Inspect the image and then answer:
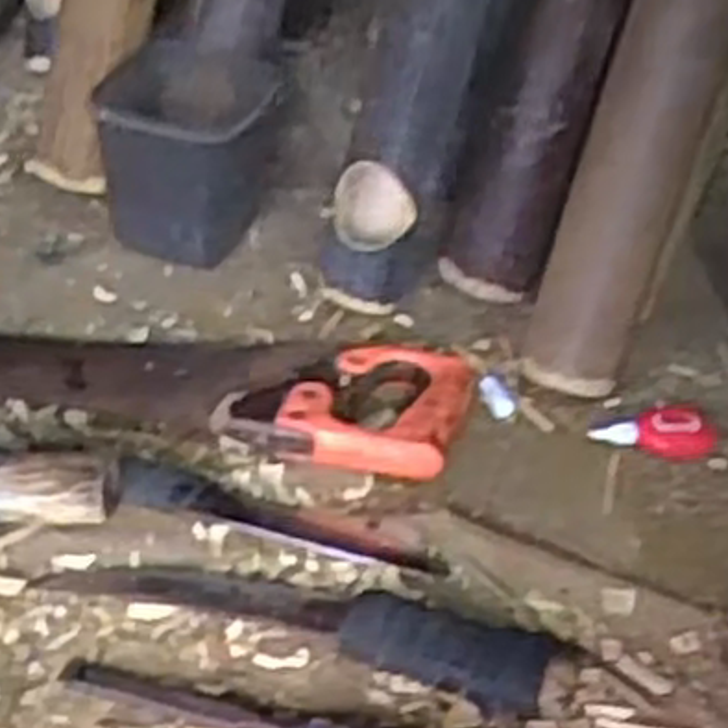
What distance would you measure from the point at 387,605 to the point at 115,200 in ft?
1.251

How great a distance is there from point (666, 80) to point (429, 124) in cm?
15.8

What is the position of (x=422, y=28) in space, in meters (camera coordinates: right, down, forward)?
(0.038, -0.218, 0.906)

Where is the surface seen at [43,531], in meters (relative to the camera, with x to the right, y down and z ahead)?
(-0.181, 0.094, 0.780)

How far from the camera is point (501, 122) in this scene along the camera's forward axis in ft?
3.168

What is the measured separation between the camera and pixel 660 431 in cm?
90.4

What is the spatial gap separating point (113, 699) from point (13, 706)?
50mm

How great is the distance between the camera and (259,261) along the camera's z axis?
1.016 meters

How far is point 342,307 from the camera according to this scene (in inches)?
38.88

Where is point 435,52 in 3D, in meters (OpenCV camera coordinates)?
(0.047, -0.205, 0.919)

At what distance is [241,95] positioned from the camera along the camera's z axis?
102.2 centimetres

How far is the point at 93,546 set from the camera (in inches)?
30.80

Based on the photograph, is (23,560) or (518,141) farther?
(518,141)

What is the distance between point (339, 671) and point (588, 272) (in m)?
0.313

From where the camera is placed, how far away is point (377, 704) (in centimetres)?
72.7

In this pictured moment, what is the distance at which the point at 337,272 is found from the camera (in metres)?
0.970

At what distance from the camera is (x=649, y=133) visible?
0.877 metres

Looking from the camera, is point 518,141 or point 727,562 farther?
point 518,141

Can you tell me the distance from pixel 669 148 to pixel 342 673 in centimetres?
39.9

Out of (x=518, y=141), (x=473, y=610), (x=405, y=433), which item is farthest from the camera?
(x=518, y=141)

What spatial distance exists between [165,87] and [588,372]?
1.191 feet

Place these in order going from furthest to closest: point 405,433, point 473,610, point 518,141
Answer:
point 518,141 → point 405,433 → point 473,610
